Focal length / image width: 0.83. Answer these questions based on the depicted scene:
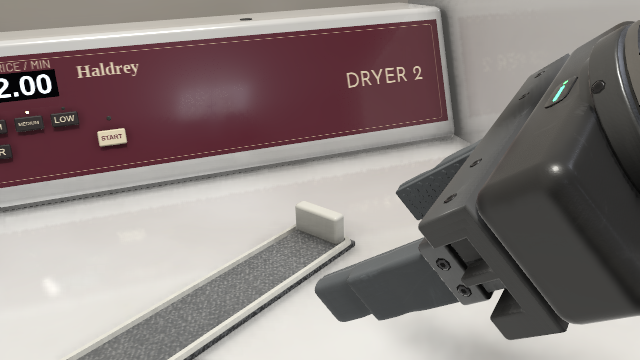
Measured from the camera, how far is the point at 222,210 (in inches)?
19.41

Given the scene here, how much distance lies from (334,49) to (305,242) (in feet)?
0.84

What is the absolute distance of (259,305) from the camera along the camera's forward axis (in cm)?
35.2

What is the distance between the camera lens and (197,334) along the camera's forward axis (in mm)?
328

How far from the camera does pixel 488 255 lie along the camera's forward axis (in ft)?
0.49

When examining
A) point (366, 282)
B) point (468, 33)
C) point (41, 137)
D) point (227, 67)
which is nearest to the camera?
point (366, 282)

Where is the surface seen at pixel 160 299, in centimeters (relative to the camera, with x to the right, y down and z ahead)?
(-11.1, 8.3, 37.1)

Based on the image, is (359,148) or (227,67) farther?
(359,148)

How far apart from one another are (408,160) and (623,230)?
46.3 cm

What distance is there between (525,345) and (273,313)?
15.7 centimetres

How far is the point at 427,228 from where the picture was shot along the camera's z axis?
15.6 centimetres

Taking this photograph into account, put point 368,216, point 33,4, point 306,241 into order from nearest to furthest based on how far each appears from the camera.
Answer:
1. point 306,241
2. point 368,216
3. point 33,4

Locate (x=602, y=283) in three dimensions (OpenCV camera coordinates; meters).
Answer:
(0.070, 0.026, 0.132)

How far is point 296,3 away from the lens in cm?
86.9

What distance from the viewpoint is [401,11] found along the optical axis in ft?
2.02

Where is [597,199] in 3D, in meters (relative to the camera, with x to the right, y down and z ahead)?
(0.066, 0.005, 0.127)

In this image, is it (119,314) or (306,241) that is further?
(306,241)

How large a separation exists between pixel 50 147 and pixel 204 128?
146 mm

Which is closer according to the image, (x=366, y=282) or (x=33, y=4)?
(x=366, y=282)

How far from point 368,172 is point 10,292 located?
339 mm

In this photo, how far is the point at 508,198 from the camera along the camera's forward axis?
13.5 centimetres

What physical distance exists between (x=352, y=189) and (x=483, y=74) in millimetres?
202

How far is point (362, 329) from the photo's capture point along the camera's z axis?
1.100 ft
